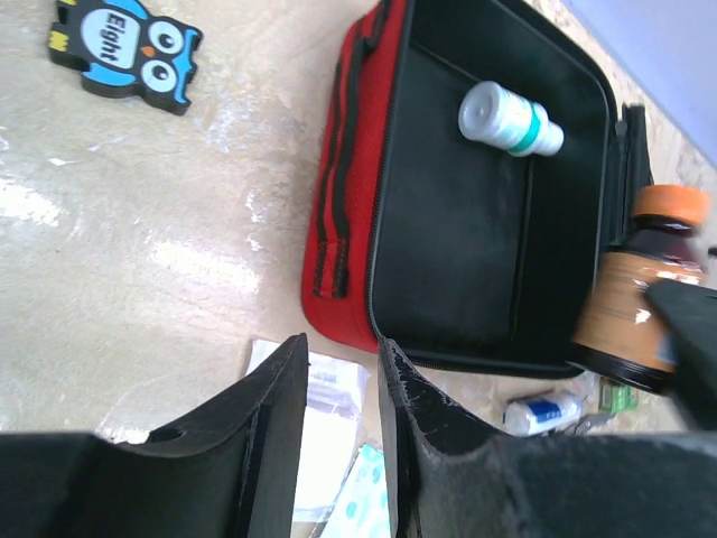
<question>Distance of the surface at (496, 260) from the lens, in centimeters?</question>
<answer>~40.3cm</answer>
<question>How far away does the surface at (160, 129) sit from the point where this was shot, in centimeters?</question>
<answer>~25.6cm</answer>
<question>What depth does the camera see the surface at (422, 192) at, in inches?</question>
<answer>~14.2in</answer>
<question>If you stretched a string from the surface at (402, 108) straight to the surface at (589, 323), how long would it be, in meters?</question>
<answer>~0.222m</answer>
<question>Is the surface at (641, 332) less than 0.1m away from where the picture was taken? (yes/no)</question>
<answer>No</answer>
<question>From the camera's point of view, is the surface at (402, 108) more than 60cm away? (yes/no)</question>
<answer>No</answer>
